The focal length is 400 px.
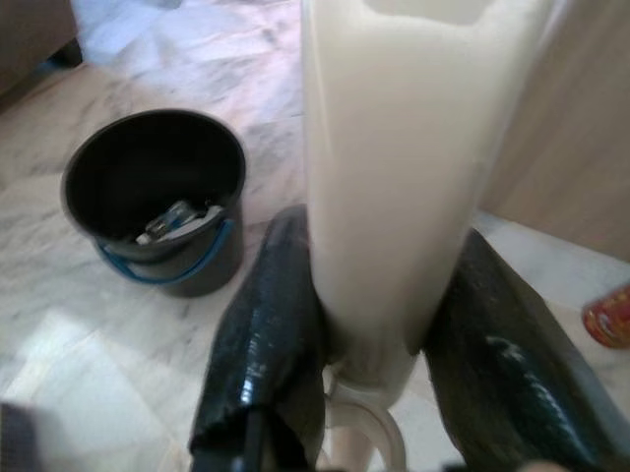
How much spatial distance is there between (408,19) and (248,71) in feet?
4.071

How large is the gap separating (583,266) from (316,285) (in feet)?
3.412

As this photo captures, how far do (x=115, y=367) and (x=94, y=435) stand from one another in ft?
0.376

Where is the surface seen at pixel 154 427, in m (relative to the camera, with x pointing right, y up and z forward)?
(-0.281, -0.343, 0.695)

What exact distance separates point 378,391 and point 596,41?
0.725 m

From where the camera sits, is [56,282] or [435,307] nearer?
[435,307]

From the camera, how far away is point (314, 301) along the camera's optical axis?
0.203 feet

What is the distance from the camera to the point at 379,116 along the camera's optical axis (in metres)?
0.079

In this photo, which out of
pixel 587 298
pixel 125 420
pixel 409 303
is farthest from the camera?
pixel 587 298

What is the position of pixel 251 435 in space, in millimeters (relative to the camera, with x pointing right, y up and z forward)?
(-12, -37, 73)

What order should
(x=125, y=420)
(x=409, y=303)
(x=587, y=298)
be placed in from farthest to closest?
1. (x=587, y=298)
2. (x=125, y=420)
3. (x=409, y=303)

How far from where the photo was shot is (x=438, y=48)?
7.0 cm

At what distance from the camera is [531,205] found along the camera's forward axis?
35.12 inches

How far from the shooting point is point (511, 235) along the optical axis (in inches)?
36.81

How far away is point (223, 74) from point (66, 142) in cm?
47.1

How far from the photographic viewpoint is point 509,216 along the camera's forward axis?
3.098 ft

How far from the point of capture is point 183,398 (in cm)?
72.3

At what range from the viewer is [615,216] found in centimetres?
83.5

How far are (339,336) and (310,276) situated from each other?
13 millimetres

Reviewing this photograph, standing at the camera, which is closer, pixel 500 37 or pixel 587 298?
pixel 500 37

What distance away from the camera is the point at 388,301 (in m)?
0.061

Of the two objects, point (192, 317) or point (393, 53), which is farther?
point (192, 317)

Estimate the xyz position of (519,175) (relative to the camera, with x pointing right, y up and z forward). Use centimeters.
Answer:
(43.5, 11.9, 84.7)
